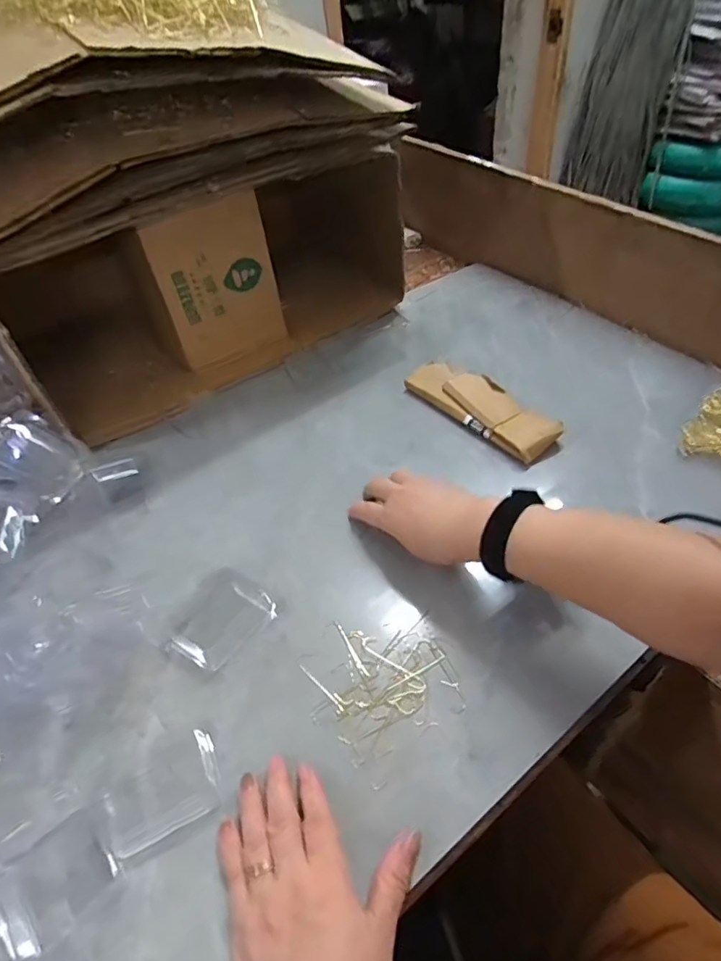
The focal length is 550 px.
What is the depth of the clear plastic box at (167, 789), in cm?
37.2
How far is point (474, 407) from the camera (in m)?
0.63
